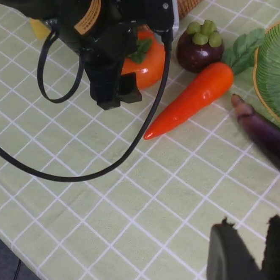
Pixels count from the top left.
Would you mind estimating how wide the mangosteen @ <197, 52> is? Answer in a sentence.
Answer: It's about 64mm across.
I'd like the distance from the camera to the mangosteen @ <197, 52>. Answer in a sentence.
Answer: It's about 516mm away.
